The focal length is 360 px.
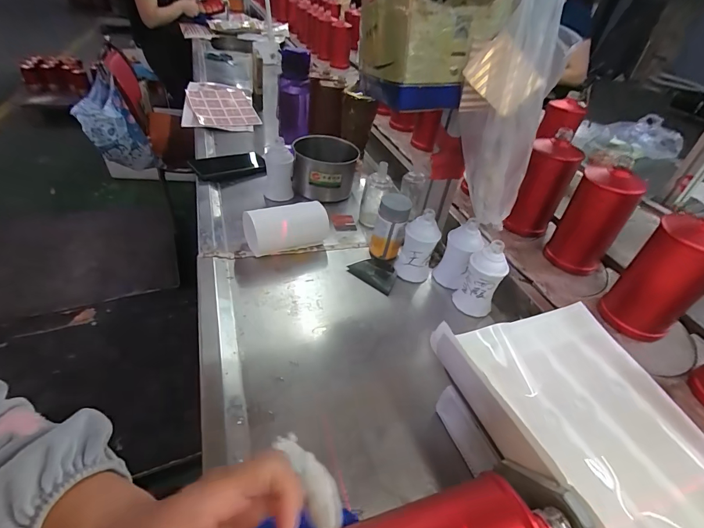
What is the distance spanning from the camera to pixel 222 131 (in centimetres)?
96.8

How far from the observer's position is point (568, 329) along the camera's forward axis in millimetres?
465

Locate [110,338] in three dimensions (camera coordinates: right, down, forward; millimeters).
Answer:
(-753, 234, 1126)

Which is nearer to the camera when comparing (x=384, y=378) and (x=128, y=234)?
(x=384, y=378)

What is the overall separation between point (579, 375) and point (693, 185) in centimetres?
72.2

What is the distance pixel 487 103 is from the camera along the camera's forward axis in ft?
1.452

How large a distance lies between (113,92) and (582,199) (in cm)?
123.9

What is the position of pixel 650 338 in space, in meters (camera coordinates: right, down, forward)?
(0.425, 0.106, 0.515)

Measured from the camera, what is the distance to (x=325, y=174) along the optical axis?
70.8 cm

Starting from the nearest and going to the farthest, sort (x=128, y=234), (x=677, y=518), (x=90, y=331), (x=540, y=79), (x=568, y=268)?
(x=677, y=518) → (x=540, y=79) → (x=568, y=268) → (x=90, y=331) → (x=128, y=234)

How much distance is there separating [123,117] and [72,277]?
65.5 cm

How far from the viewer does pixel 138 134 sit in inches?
47.23

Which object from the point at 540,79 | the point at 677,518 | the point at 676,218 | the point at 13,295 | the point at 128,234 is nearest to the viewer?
the point at 677,518

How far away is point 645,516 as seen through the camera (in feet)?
1.033

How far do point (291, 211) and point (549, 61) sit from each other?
1.309 feet

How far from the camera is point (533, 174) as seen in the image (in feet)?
2.058

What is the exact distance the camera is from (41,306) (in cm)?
123.0

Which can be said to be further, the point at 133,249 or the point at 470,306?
the point at 133,249

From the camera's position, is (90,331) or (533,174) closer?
(533,174)

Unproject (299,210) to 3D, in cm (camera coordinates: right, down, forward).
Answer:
(-8.7, -8.9, 60.2)

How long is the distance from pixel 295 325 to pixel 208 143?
0.734 metres

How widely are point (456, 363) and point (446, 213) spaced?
34.9 cm

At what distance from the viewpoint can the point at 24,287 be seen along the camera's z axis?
4.310 feet
